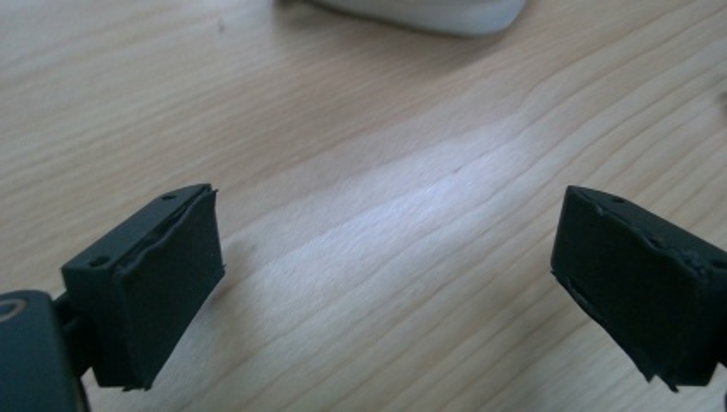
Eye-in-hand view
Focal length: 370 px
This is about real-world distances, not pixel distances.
measured distance point [631, 21] to point [26, 119] ... 23.5 cm
estimated depth of point [26, 119] ... 12.1 cm
Distance (point [150, 79], point [186, 210]) ... 7.8 cm
z offset point [258, 129] from point [186, 210] ... 4.5 cm
